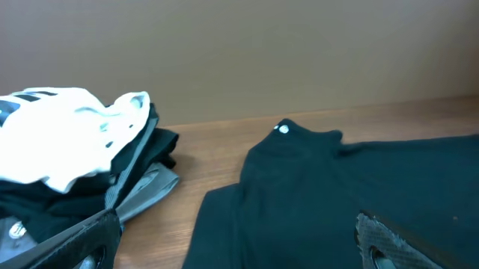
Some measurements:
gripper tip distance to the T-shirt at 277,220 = 251 mm
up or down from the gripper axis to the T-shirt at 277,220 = down
